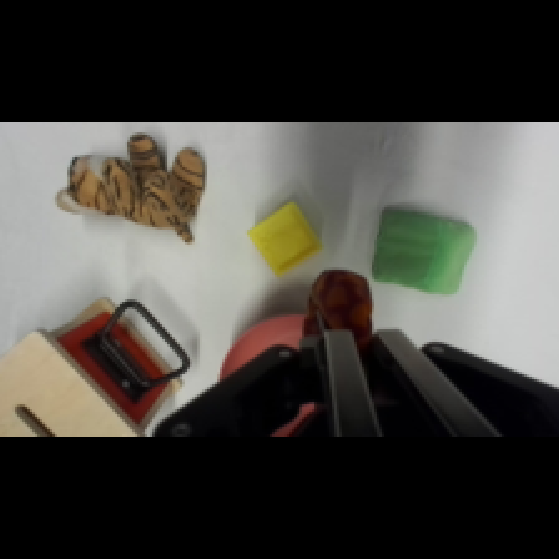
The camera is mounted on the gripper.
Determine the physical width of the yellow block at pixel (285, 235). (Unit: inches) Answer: 2 inches.
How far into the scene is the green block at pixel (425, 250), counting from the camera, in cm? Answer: 30 centimeters.
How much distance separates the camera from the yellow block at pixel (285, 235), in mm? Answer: 299 millimeters.
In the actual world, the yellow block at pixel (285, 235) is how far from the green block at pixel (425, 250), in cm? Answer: 14 centimeters.
